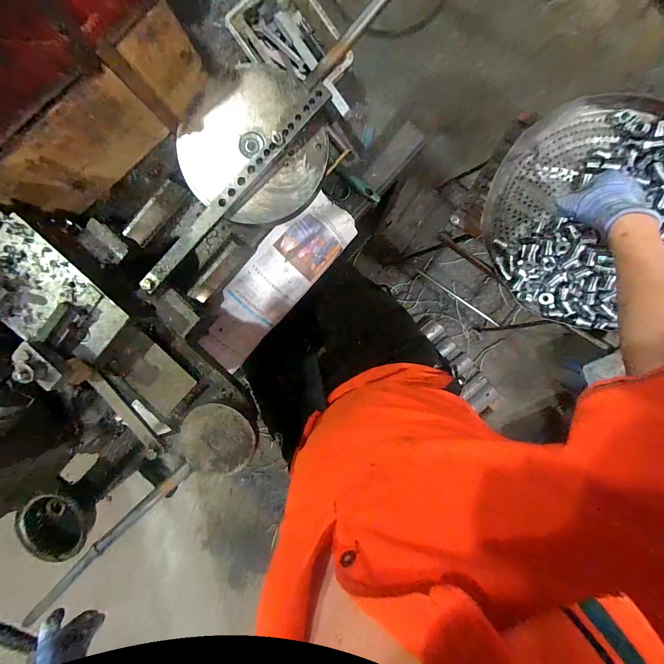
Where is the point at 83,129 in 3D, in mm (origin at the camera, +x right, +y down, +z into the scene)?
(-349, -285, 431)

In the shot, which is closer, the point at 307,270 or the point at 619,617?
the point at 619,617

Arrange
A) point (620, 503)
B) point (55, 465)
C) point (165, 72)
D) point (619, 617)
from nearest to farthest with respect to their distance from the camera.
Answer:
point (619, 617), point (620, 503), point (165, 72), point (55, 465)

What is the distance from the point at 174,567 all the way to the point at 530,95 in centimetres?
245.1

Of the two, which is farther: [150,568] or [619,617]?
[150,568]

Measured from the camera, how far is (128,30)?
36.3 centimetres

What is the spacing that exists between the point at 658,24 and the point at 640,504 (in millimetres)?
1644

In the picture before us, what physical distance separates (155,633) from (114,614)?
0.190m

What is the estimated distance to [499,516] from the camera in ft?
0.640

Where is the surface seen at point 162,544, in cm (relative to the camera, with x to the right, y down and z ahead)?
(-76.1, 95.3, 137.3)

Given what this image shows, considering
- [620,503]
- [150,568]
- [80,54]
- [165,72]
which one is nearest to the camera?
[620,503]

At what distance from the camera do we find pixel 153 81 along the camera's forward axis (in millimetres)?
423

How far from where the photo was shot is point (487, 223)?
559 millimetres

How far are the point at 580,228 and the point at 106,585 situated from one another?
197.4 centimetres

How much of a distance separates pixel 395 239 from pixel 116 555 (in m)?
1.763

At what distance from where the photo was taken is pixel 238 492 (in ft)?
4.484

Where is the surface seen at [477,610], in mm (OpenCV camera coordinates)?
(63, 121, 133)

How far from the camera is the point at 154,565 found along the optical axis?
1.361 metres

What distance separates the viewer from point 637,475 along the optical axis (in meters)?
0.192

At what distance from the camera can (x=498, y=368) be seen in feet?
4.137

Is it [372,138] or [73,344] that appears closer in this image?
[73,344]

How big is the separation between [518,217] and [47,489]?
39.39 inches

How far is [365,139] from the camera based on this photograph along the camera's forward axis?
20.42 inches
